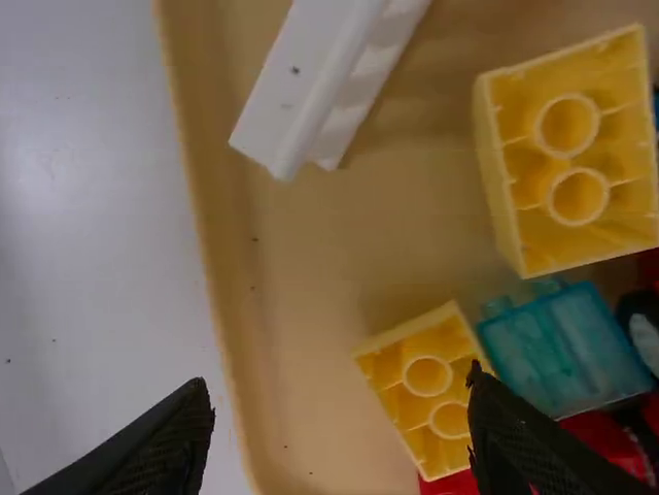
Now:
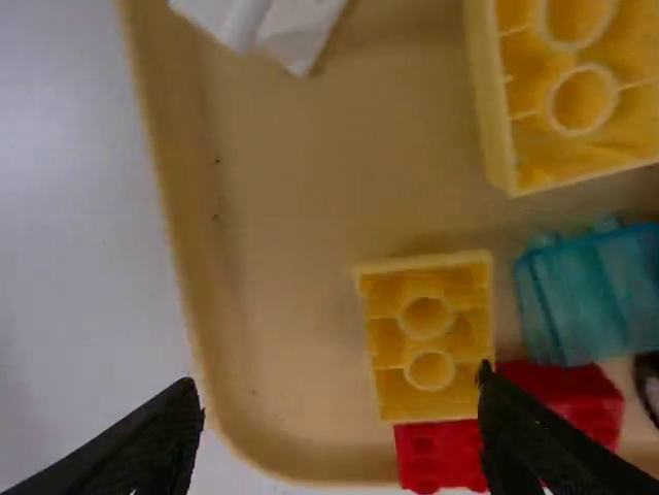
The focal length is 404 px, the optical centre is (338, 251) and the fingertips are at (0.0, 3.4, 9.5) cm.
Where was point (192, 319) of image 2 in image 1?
[233, 386]
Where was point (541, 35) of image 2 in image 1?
[539, 146]
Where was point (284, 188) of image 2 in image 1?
[314, 264]
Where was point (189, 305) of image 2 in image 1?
[230, 373]
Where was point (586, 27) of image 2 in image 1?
[578, 139]
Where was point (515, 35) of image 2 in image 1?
[517, 144]
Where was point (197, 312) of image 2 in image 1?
[237, 381]
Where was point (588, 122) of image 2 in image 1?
[585, 214]
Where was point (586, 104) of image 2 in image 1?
[582, 199]
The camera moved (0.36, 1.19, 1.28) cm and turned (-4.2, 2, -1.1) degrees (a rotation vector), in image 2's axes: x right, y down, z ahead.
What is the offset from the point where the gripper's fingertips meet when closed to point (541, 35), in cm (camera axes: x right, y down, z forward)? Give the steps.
In image 1: (539, 146)
Lens distortion: small
Corrected for the turn = (539, 146) rotated by (4.2, -2, 1.1) degrees = (528, 120)
Disparity in y = 120 - 35 = 85 px
Pixels from centre = 120 - 251 = -131 px
Depth = (focal length * move down - pixels from centre * move ahead) / disparity = (404 * 1.19 - (-131) * 1.28) / 85 = (480.76 - (-167.68)) / 85 = 648.44 / 85 = 7.6 cm
Right of the camera = (x - centre x) * depth / focal length = (541 - 338) * 7.6 / 404 = 3.8 cm
Down from the camera = (y - centre y) * depth / focal length = (35 - 251) * 7.6 / 404 = -4.1 cm
Offset = (right, down, depth) - fingertips = (3.8, -4.1, 7.6) - (0.0, 3.4, 9.5) = (3.8, -7.5, -1.9) cm
Would the fingertips close on that exact spot? no
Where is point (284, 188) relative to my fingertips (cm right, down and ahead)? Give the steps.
In image 1: (314, 264)
Lens distortion: small
Corrected for the turn = (314, 264) rotated by (4.2, -2, 1.1) degrees = (300, 234)
Disparity in y = 234 - 188 = 46 px
Pixels from centre = 234 - 251 = -17 px
Depth = (focal length * move down - pixels from centre * move ahead) / disparity = (404 * 1.19 - (-17) * 1.28) / 46 = (480.76 - (-21.76)) / 46 = 502.52 / 46 = 10.9 cm
Right of the camera = (x - centre x) * depth / focal length = (284 - 338) * 10.9 / 404 = -1.5 cm
Down from the camera = (y - centre y) * depth / focal length = (188 - 251) * 10.9 / 404 = -1.7 cm
Offset = (right, down, depth) - fingertips = (-1.5, -1.7, 10.9) - (0.0, 3.4, 9.5) = (-1.5, -5.1, 1.4) cm
Would the fingertips close on that exact spot? no
